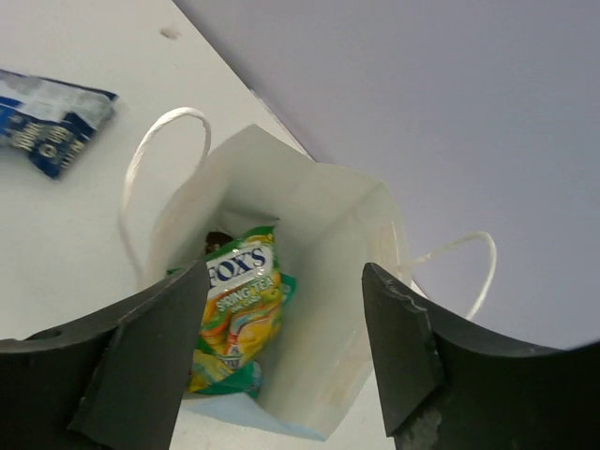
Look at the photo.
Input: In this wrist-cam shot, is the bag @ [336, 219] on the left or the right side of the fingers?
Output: Right
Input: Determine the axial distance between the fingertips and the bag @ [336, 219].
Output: Approx. 155 millimeters
